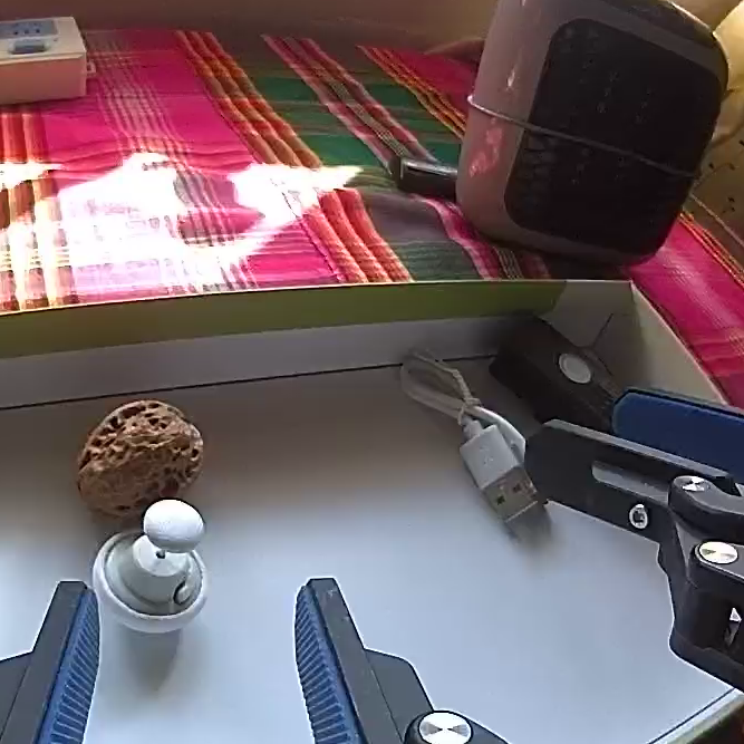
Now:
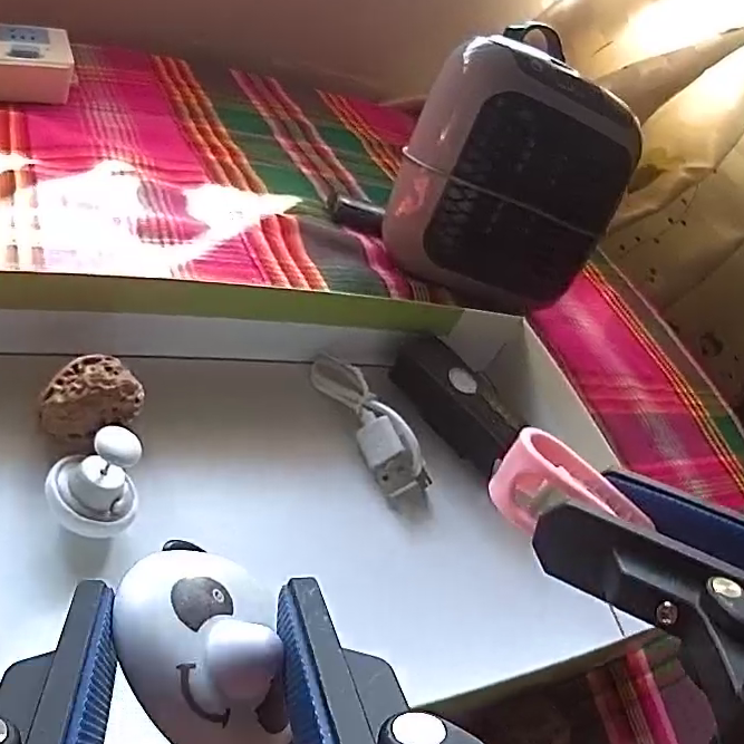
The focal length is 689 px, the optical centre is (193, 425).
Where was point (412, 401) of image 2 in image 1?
[520, 399]
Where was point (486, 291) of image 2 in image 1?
[581, 251]
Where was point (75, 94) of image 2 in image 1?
[93, 84]
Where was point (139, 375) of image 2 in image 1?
[196, 417]
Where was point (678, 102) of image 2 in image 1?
[738, 15]
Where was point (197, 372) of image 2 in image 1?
[267, 396]
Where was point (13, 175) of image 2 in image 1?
[31, 186]
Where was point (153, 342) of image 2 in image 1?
[211, 368]
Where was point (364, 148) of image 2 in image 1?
[420, 103]
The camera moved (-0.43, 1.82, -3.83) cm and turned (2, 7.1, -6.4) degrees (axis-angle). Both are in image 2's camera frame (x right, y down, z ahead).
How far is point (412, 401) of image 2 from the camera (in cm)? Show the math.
In image 1: (520, 399)
Lens distortion: too large to triangulate
Depth ~ 26.5 cm
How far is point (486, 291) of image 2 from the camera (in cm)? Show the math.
In image 1: (581, 251)
Lens distortion: too large to triangulate
Depth ~ 32.8 cm
